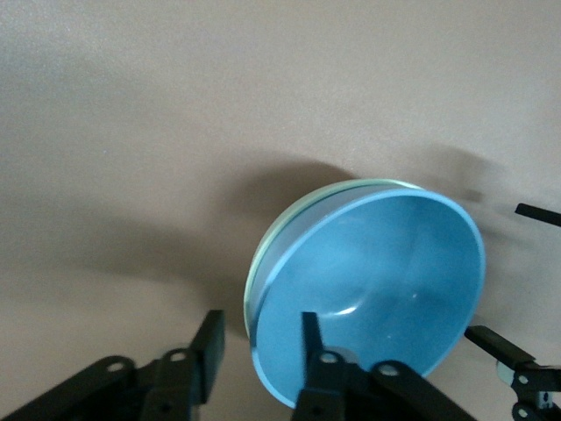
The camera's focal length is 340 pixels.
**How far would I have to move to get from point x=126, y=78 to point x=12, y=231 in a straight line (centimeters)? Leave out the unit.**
11.0

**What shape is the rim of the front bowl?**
The rim of the front bowl is round.

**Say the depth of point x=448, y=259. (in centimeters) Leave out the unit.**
20.0

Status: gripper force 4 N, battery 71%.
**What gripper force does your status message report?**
4 N

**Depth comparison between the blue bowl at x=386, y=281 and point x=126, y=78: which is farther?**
blue bowl at x=386, y=281

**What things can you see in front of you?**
Nested bowls and black gripper parts

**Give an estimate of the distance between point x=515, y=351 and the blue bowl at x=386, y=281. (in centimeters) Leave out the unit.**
9.2

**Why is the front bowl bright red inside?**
The front bowl isn't red inside; it is blue.

